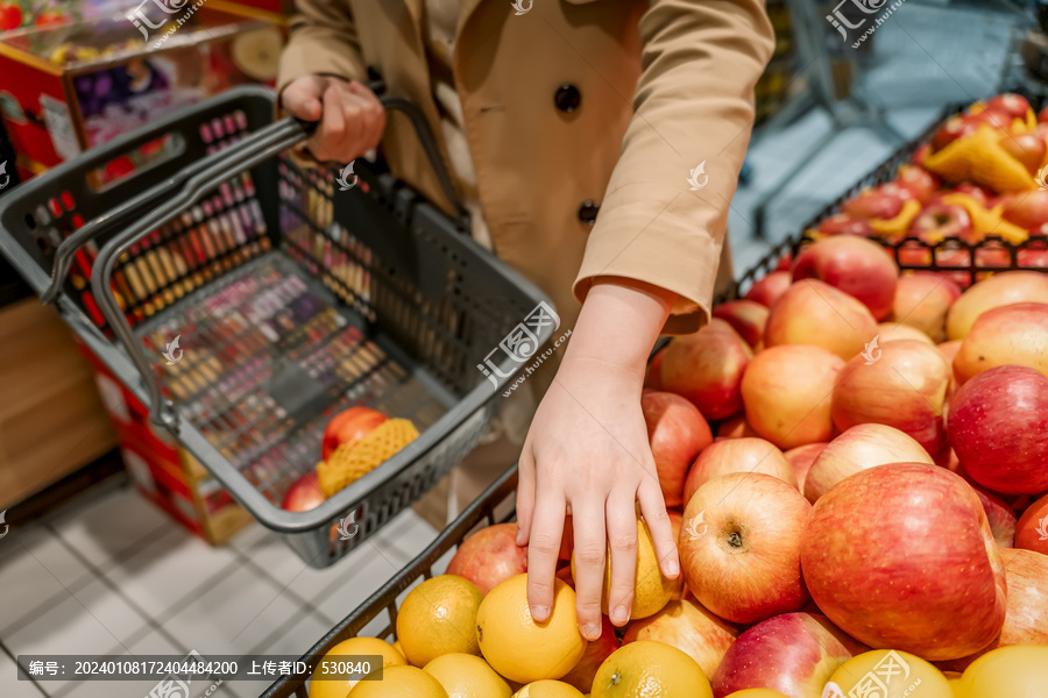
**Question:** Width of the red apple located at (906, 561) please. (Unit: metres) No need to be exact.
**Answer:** 0.09 metres

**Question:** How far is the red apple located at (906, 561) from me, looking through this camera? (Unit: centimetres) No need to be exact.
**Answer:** 37 centimetres

